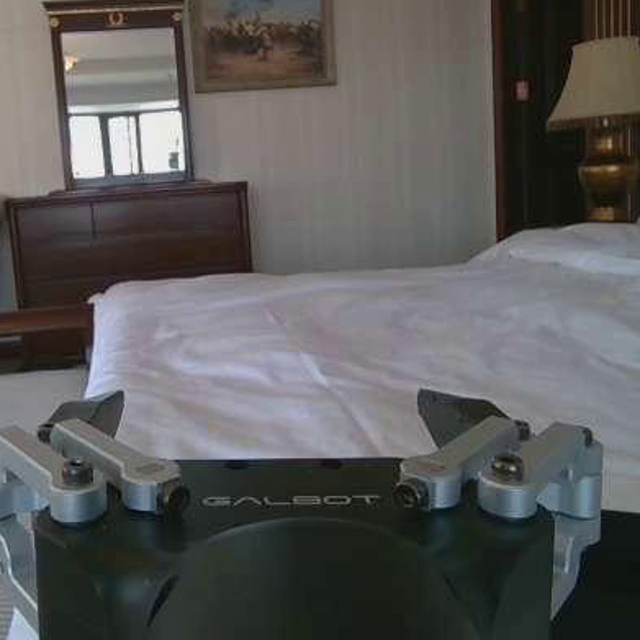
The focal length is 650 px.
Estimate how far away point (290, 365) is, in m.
0.860
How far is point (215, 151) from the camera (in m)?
3.616
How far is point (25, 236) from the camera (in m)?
3.055
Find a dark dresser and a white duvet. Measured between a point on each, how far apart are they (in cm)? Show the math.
Dark dresser: pixel (82, 239), depth ≈ 308.6 cm
White duvet: pixel (617, 329), depth ≈ 89.5 cm
Gap in the image plane ≈ 128.4 cm
Depth gap = 308.6 − 89.5 = 219.1 cm
Total distance = √(gap in the image plane² + depth gap²) = √(128.4² + 219.1²) = 254.0 cm
